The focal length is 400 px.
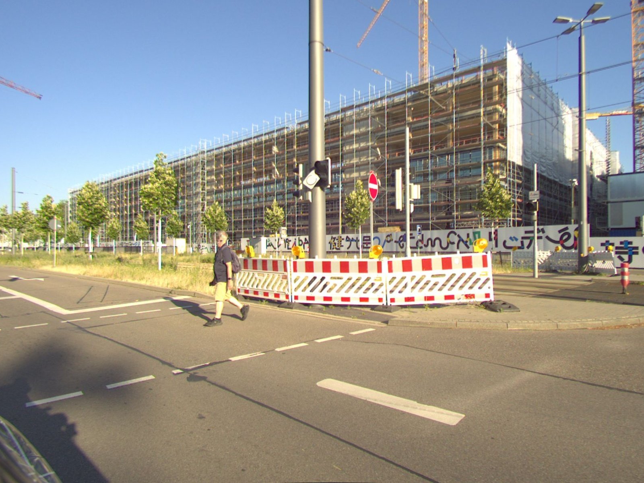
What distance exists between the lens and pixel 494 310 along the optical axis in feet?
24.3

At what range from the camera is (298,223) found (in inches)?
2550

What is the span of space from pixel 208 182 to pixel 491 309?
7815cm

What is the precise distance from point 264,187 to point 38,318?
6310cm

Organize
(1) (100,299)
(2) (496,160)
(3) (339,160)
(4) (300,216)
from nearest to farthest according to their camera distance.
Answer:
(1) (100,299)
(2) (496,160)
(4) (300,216)
(3) (339,160)

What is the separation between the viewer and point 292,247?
182ft

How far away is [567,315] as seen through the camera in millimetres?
6697

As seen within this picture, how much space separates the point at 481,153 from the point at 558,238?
15587mm

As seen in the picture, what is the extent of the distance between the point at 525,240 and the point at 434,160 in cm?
1910

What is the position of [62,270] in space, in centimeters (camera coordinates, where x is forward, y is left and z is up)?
(2050, 1299, -143)

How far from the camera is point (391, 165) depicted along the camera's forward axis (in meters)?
52.6

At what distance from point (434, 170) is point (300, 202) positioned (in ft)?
74.2

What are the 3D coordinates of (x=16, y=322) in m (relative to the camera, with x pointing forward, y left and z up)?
(8.19, 6.10, -1.57)

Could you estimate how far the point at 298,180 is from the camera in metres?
65.0

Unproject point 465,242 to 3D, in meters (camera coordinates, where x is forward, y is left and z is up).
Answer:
(35.67, -12.94, -0.06)

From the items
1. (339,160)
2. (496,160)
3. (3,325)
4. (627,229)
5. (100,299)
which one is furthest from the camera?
(339,160)

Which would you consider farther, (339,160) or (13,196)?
(339,160)

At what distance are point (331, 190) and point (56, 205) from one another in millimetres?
35041

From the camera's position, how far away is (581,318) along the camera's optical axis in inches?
259

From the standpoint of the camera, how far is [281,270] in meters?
9.11

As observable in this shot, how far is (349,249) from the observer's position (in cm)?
4795

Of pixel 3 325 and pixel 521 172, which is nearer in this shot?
pixel 3 325

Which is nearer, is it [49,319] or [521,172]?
[49,319]
